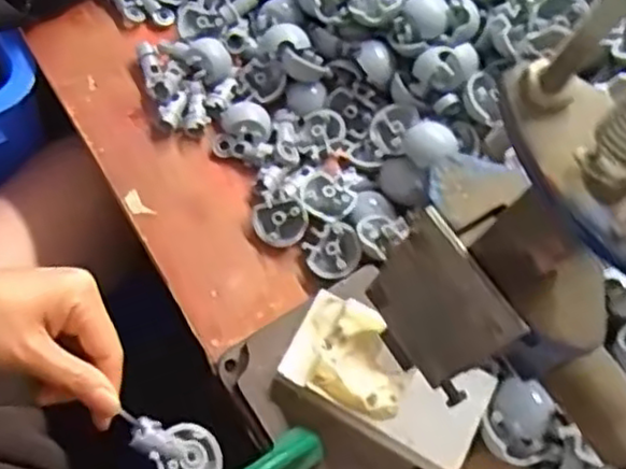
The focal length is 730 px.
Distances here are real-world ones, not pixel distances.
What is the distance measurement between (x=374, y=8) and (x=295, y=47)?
0.06m

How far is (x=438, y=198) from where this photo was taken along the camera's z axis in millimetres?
272

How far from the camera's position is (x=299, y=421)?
1.429 feet

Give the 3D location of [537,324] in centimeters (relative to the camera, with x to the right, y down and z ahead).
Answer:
(7.4, 2.9, 26.3)

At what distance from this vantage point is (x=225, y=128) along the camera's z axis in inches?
20.62

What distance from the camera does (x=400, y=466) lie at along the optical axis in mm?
436

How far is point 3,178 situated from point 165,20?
0.20 meters

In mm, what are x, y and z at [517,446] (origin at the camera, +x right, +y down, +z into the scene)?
(109, 114, 432)

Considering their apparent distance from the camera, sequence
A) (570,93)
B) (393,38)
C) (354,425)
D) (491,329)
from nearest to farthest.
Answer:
(570,93)
(491,329)
(354,425)
(393,38)

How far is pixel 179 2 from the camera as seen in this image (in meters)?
0.57

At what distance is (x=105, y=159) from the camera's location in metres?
0.52

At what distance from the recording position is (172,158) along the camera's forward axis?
1.723ft

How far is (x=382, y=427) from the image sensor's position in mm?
416

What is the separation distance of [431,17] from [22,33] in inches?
12.41

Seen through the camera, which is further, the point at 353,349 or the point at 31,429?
the point at 31,429

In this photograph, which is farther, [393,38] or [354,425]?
[393,38]

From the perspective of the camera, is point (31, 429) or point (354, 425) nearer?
point (354, 425)

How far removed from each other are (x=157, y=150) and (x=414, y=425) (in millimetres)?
259

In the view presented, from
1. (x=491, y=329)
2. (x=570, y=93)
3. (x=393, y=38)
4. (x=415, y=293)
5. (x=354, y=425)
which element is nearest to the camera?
(x=570, y=93)

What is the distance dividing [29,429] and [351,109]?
345 millimetres

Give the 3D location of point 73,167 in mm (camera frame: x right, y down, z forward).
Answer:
(-210, -59, 611)

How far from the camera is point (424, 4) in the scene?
0.51 meters

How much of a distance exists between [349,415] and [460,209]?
0.19m
